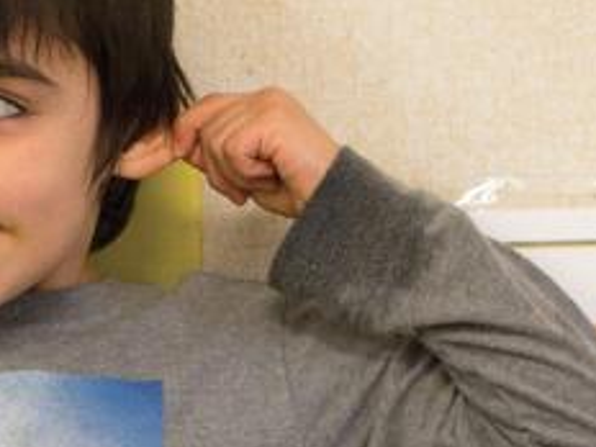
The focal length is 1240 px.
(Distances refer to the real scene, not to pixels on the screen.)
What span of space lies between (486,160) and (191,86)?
183 mm

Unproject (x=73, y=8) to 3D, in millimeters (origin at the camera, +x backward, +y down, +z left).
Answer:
(-606, -105, 110)

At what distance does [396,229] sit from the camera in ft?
1.95

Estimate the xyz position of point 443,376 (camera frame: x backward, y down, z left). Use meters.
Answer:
(-0.62, 0.08, -0.07)

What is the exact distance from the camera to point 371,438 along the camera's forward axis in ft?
2.05

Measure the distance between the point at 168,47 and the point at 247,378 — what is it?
0.60 feet

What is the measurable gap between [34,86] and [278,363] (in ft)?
0.61

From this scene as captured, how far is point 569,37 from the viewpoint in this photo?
2.37ft

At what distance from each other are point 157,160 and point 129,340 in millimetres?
96

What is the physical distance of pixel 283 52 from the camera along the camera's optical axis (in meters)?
0.75

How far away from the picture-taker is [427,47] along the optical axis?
735mm

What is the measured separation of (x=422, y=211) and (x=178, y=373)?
0.50 feet

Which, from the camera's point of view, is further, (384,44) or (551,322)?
(384,44)

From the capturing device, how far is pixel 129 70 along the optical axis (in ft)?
2.08

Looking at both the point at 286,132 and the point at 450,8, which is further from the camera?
the point at 450,8

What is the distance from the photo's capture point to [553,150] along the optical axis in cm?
72

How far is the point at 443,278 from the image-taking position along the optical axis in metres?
0.59

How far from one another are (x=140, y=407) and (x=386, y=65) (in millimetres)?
256

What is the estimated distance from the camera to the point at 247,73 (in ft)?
2.47

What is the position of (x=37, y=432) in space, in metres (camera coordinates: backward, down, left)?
(-0.63, 0.11, 0.13)
